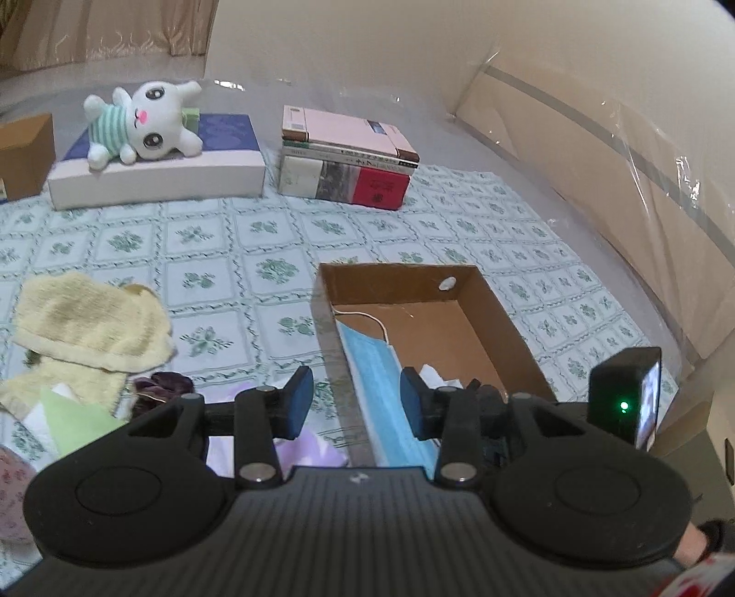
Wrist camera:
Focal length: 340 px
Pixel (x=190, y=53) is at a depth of 133 cm.
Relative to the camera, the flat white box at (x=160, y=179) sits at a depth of 41 cm.
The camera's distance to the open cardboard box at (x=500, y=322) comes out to 38 cm.
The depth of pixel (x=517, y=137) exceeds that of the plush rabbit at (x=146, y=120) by 88 cm.
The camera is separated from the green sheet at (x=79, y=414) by 19 cm.
